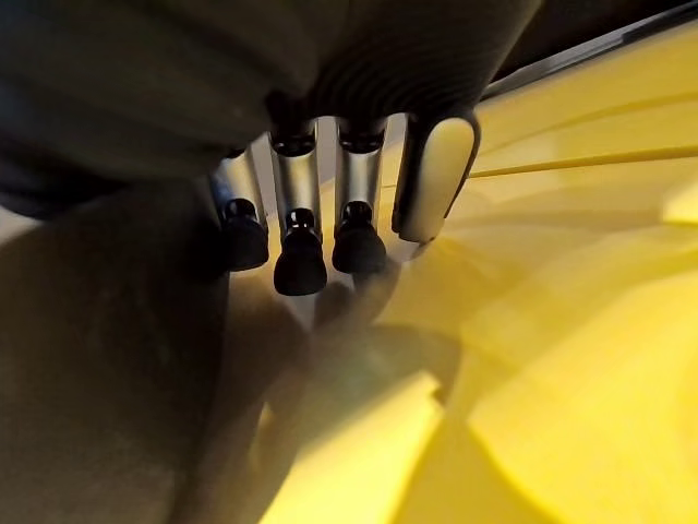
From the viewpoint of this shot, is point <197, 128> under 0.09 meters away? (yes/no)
yes
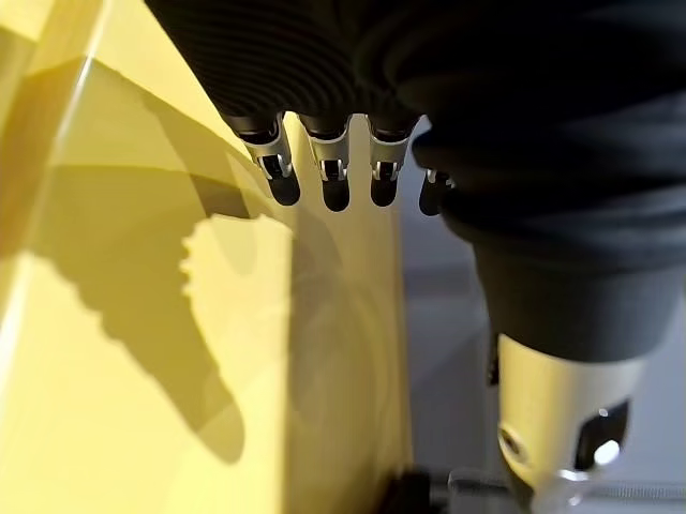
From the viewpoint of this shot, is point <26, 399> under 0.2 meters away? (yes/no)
yes
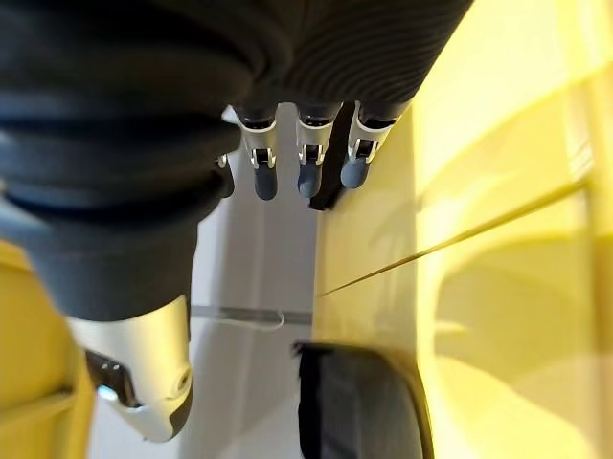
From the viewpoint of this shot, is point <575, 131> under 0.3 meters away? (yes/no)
yes
